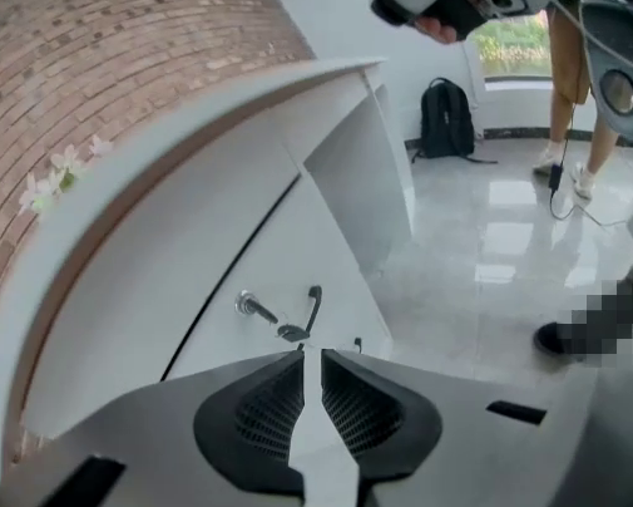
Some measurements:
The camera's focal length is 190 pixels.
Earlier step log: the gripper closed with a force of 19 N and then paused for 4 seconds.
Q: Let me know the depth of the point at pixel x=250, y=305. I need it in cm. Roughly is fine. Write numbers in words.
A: fifteen centimetres
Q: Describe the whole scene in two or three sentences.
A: A black-fingered gripper is in front of a curved white counter with cabinet panels, and small metal hardware is visible just beyond the gripper's tips. White flowers and a brick-patterned surface are at the upper left. On the right, people are standing on a shiny tiled floor, with a black backpack by the wall and a window behind.
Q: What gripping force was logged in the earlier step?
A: 19 N
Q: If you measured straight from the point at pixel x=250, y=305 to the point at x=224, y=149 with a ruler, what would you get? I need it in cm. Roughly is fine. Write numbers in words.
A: thirteen centimetres
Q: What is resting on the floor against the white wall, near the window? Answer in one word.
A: Backpack
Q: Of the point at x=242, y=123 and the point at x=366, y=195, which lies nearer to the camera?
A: the point at x=242, y=123
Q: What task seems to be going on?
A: The gripper seems to be reaching for the metal hardware on the front of a white cabinet.
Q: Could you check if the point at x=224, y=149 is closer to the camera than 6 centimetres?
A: no
